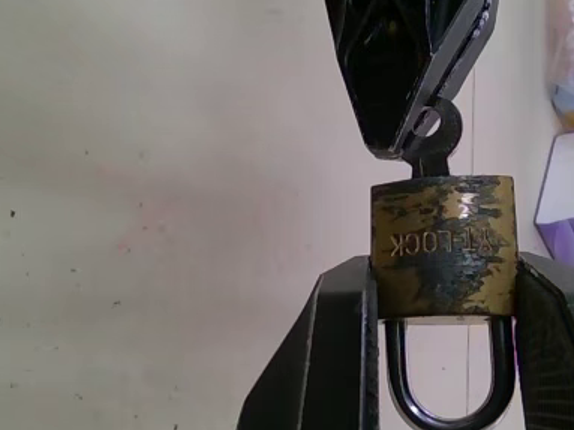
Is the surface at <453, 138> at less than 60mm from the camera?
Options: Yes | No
No

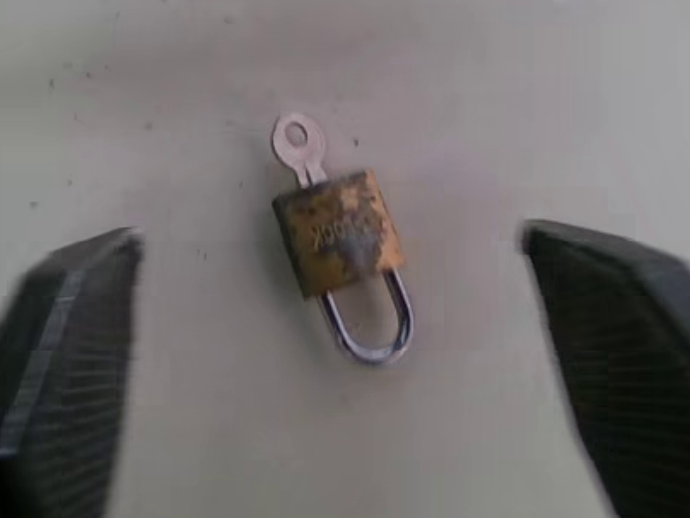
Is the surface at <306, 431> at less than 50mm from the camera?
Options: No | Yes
No

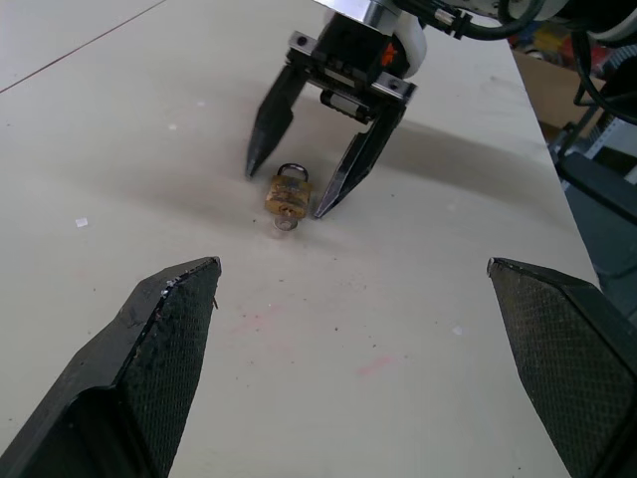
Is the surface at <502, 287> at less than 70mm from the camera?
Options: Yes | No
No

